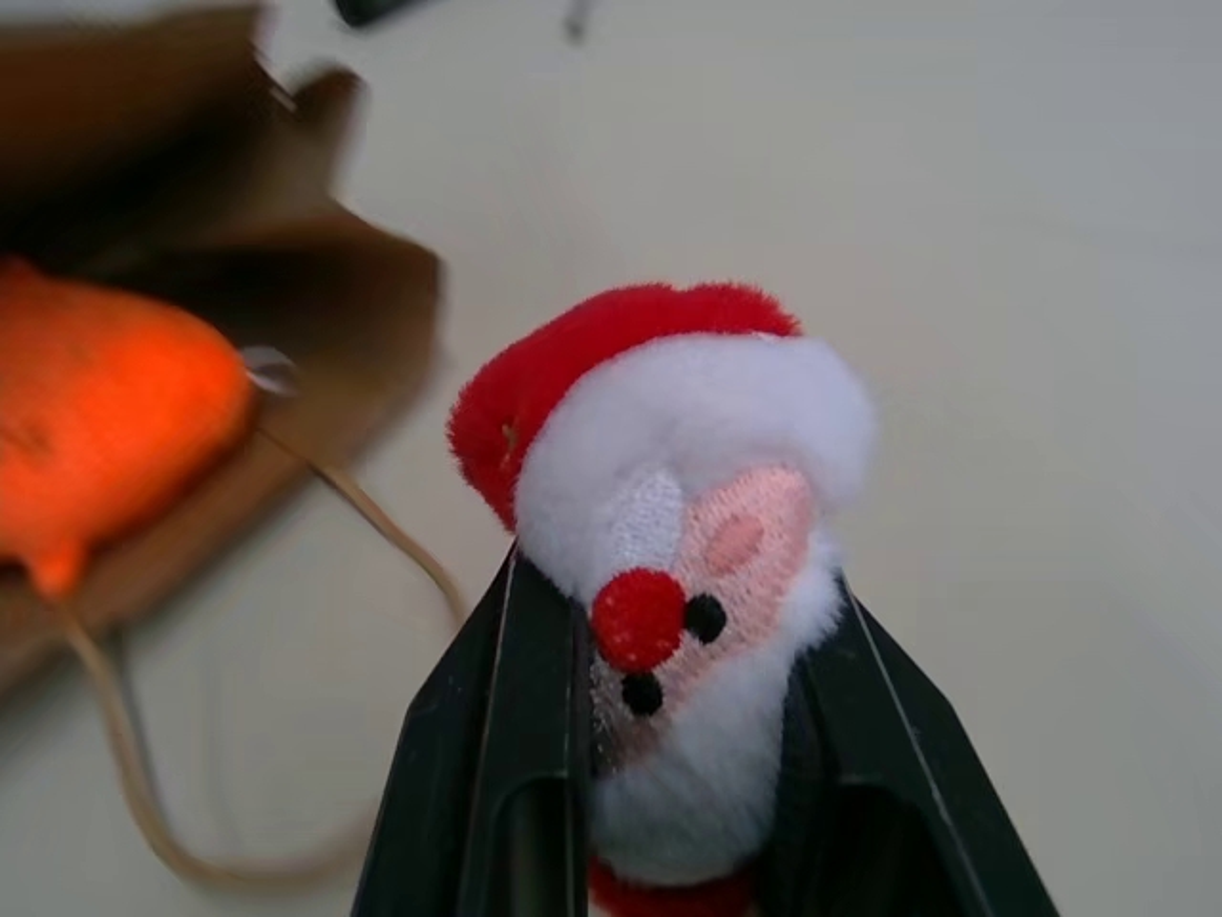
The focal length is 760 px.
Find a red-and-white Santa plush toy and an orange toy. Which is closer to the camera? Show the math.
Red-and-white Santa plush toy: at (669, 447), depth ≈ 7.2 cm
Orange toy: at (125, 392), depth ≈ 19.6 cm
Depths: 7.2 < 19.6
Closer: red-and-white Santa plush toy
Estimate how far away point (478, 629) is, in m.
0.072
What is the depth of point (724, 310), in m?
0.088
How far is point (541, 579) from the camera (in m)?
0.074
